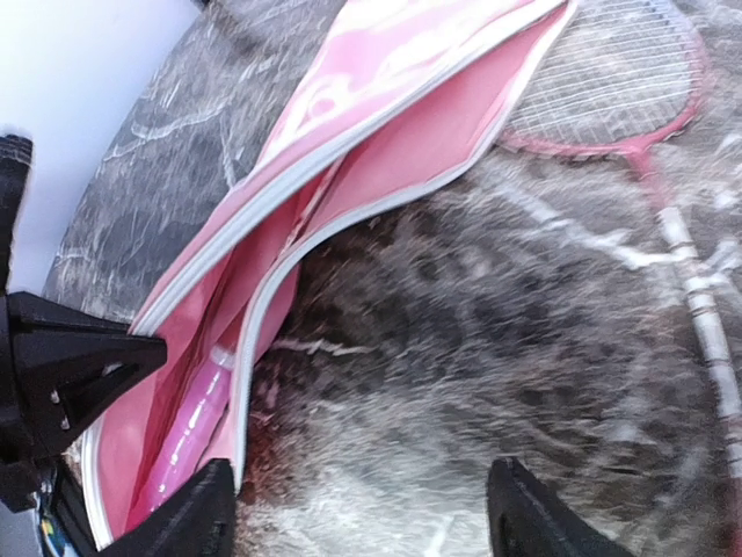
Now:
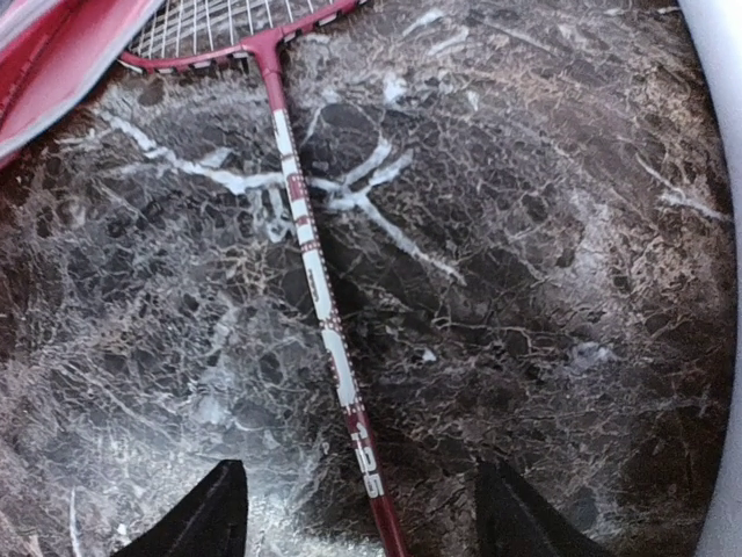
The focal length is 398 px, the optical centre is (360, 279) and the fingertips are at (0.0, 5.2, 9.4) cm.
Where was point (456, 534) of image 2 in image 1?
out of view
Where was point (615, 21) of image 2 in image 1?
out of view
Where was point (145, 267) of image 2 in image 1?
[565, 318]
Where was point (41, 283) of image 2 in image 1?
[428, 324]
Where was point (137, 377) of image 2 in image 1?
[558, 408]
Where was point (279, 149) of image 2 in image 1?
[673, 236]
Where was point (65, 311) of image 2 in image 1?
[469, 351]
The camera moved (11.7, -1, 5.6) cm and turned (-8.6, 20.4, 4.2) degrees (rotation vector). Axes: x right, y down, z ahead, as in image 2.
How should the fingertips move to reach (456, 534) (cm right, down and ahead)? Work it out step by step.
Same point in image 1: out of view, so can't triangulate
Depth by eye ≈ 11.1 cm
Right of the camera ≈ 3.2 cm
Down from the camera ≈ 8.5 cm
From the fingertips = (right, down, depth) − fingertips = (3.2, 8.5, 11.1) − (0.0, 5.2, 9.4) = (3.2, 3.3, 1.7) cm
Would closing now pinch that exact spot? no
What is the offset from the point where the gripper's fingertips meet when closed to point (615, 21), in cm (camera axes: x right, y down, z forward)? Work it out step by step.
Same point in image 1: out of view, so can't triangulate
Depth by eye ≈ 13.6 cm
Right of the camera ≈ 12.2 cm
Down from the camera ≈ -12.4 cm
From the fingertips = (right, down, depth) − fingertips = (12.2, -12.4, 13.6) − (0.0, 5.2, 9.4) = (12.2, -17.6, 4.2) cm
Would closing now pinch that exact spot? no
